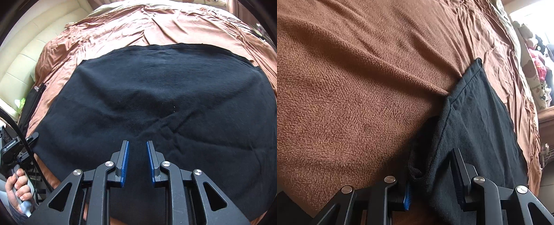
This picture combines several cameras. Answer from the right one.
Prompt: how far away is the black garment at <478, 129> from the camera in this shot
Response: Approx. 7.8 inches

Prompt: What's the z-distance of the fuzzy brown blanket at <337, 83> from the camera?
Response: Approx. 3.9 inches

Prompt: how far away is the fuzzy brown blanket at <337, 83> from the black garment at <478, 129>
Response: Approx. 7.4 inches

Prompt: Tell me the distance between the surface at <519, 126> and the surface at <396, 96>.
Response: Approx. 22.7 inches

